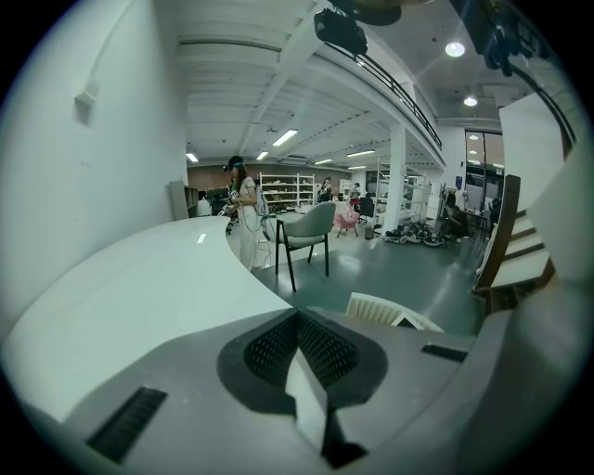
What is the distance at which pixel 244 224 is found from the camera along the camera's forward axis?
1507 millimetres

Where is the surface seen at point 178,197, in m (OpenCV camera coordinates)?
(-1.081, -0.389, 1.055)

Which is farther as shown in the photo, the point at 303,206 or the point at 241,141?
the point at 303,206

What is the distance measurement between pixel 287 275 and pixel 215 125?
3601 millimetres

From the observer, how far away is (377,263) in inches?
66.28

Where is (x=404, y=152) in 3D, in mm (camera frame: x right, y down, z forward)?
(2222, -1765, 2165)

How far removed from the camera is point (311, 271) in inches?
61.19

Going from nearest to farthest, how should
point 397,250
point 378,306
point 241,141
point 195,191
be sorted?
point 378,306 < point 195,191 < point 397,250 < point 241,141

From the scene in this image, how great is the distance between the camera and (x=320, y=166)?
5.160m

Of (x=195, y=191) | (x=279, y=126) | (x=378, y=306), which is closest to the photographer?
(x=378, y=306)

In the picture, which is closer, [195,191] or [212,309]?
[212,309]

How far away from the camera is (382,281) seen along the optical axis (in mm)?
1302

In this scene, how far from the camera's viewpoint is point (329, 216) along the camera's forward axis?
3.495 feet

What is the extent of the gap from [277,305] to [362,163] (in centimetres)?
619.8

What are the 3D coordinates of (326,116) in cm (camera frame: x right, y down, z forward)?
(70.3, -278.1, 254.2)

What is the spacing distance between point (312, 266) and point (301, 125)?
11.464 feet

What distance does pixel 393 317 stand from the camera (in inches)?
8.54

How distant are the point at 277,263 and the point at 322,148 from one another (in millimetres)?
4897

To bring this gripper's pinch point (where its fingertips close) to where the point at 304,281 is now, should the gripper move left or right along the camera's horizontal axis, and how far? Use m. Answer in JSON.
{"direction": "right", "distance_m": 0.090}

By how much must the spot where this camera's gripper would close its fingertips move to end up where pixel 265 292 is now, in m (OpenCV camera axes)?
(-0.047, 0.018, 0.068)

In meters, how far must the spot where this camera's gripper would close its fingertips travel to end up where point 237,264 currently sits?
0.176

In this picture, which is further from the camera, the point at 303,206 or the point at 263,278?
the point at 303,206

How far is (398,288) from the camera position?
1.165 metres

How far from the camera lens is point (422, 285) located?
45.23 inches

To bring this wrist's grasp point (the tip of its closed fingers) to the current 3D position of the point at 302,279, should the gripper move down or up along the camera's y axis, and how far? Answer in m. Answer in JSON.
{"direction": "down", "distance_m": 0.365}

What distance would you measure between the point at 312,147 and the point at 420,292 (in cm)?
514.8

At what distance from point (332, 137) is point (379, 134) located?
1.377 m
